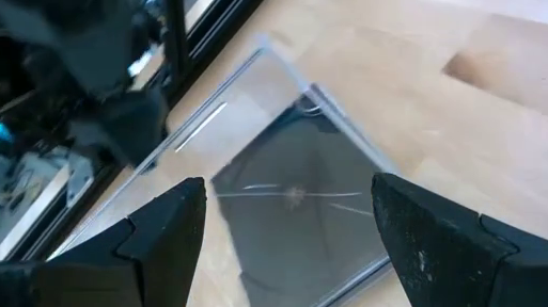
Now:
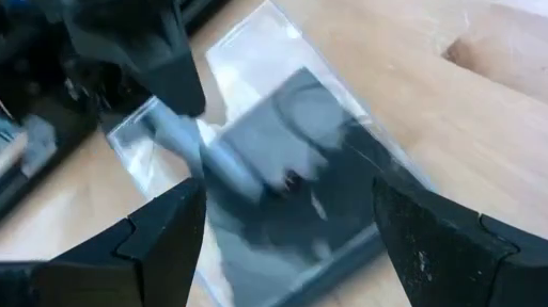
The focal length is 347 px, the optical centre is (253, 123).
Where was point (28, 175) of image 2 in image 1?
[70, 207]
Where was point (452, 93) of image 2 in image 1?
[453, 109]
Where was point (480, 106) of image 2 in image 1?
[481, 121]
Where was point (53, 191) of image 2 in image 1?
[95, 218]
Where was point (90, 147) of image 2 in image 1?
[124, 176]
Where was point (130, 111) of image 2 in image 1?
[150, 147]
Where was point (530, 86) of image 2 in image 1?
[530, 99]
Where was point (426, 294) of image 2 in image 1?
on the gripper
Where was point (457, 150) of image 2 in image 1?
[460, 169]
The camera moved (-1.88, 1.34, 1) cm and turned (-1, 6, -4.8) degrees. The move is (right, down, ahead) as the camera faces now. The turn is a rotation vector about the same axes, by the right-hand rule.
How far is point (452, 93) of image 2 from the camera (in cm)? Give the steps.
Match in image 1: (453, 109)
Lens distortion: small
Corrected for the turn = (453, 109) rotated by (1, -6, 4.8) degrees = (408, 118)
Parallax in x = 408 - 452 = -44 px
Pixels from centre = 408 - 253 = 155 px
Depth = (focal length * move right - pixels from centre * move ahead) / parallax = (347 * (-1.88) - 155 * 1) / (-44) = (-652.36 - 155) / (-44) = -807.36 / (-44) = 18.3 cm
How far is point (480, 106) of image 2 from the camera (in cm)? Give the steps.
Match in image 1: (481, 121)
Lens distortion: small
Corrected for the turn = (481, 121) rotated by (1, -6, 4.8) degrees = (432, 132)
Parallax in x = 432 - 480 = -48 px
Pixels from centre = 432 - 253 = 179 px
Depth = (focal length * move right - pixels from centre * move ahead) / parallax = (347 * (-1.88) - 179 * 1) / (-48) = (-652.36 - 179) / (-48) = -831.36 / (-48) = 17.3 cm
